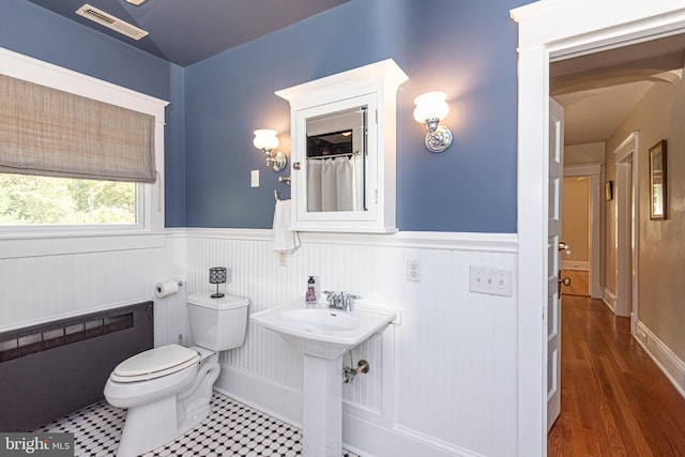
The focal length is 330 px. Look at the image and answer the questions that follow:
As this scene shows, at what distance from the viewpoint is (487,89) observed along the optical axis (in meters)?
1.49

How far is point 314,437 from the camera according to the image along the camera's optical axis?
1.60 metres

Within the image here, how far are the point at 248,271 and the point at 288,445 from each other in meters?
1.12

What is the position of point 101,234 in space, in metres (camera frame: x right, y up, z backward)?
(-1.67, -0.04, -2.25)

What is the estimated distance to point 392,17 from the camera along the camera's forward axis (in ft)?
5.71

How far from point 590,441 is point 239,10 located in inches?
131

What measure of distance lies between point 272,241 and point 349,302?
2.29 ft

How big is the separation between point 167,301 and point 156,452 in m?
1.08

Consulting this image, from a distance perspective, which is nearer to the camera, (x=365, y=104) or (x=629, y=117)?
(x=365, y=104)

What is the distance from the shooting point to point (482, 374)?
1524mm

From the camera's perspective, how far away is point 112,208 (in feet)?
7.78

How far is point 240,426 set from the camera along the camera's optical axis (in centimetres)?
208

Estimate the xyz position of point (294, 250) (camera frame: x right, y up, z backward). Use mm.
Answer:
(-312, -147, -2129)

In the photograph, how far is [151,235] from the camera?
252cm

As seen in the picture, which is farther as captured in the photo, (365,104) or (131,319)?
(131,319)

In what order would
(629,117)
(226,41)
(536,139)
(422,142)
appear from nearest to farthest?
(536,139)
(422,142)
(226,41)
(629,117)

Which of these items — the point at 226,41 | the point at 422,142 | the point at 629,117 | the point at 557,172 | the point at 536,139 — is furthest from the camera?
the point at 629,117

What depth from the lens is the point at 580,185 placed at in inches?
310

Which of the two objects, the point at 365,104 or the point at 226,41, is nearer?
the point at 365,104

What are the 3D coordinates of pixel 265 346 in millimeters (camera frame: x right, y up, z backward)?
(-530, -816, -2254)

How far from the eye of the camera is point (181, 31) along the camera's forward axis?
7.22ft

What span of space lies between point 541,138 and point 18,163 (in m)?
2.71

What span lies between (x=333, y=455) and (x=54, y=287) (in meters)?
1.96
